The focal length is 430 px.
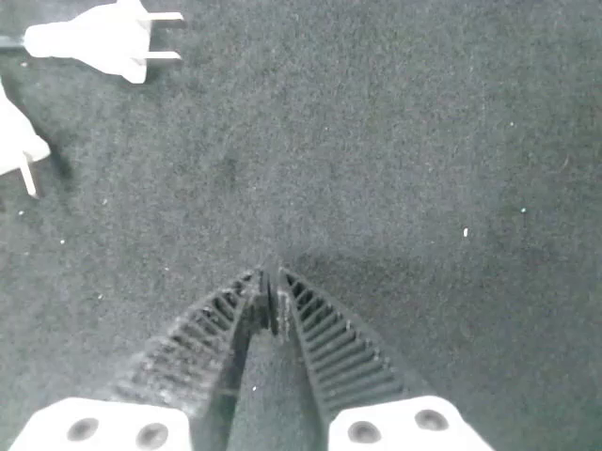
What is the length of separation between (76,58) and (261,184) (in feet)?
0.241

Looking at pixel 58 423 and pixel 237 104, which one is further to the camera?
pixel 237 104

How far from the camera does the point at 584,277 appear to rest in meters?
0.134

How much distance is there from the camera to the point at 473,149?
140mm

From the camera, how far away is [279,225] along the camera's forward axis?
0.139 metres

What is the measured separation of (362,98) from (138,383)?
0.107 m

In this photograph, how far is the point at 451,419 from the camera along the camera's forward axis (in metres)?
0.074

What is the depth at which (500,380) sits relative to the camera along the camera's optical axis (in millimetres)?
132

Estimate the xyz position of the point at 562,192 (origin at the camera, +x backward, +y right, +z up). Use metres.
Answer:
(-0.137, 0.086, 0.009)

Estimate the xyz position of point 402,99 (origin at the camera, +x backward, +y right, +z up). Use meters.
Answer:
(-0.141, 0.035, 0.040)

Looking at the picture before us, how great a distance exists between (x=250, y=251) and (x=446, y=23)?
10.0 centimetres

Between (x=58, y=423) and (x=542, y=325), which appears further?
(x=542, y=325)

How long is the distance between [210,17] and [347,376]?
0.392ft

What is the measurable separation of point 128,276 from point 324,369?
7.7 centimetres

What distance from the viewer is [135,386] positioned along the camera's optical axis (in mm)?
83

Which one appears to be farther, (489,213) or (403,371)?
(489,213)

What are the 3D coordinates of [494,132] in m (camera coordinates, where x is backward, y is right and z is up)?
(-0.141, 0.065, 0.029)

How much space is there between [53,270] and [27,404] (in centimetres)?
4.3

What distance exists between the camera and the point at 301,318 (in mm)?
106

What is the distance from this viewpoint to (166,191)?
14.0cm

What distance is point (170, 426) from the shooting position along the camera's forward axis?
0.072 metres

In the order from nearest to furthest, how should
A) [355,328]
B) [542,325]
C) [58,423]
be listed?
[58,423] → [355,328] → [542,325]

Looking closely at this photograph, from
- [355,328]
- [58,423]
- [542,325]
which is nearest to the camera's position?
[58,423]
